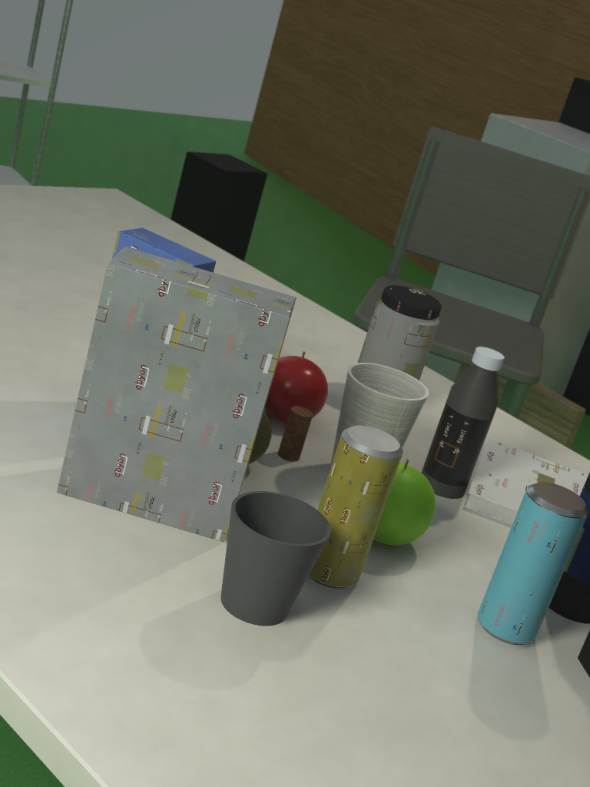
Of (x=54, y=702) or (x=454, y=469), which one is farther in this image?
(x=454, y=469)

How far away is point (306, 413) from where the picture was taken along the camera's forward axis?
3.903ft

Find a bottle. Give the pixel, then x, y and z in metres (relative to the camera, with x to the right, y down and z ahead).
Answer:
(464,426), at (0.173, 0.033, 1.191)

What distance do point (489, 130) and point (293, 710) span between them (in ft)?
9.714

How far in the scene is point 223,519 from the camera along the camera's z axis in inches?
39.60

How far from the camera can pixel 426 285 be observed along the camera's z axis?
15.736 ft

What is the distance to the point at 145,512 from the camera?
3.317ft

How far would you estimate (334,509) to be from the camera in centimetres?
96.8

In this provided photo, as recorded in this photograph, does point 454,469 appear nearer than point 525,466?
Yes

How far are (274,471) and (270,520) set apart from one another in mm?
223

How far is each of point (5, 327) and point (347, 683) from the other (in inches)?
25.34

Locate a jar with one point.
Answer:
(402,330)

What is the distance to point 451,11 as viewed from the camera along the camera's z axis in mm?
4906

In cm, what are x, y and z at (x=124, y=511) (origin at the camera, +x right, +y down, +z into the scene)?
(-14.8, 10.2, 101.3)

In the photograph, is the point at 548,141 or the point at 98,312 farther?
the point at 548,141

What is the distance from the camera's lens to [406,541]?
3.515ft

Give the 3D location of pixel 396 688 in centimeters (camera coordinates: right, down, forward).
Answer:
(7.7, 22.4, 88.7)

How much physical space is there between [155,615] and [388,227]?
14.678 feet

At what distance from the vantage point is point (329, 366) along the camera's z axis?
4.871ft
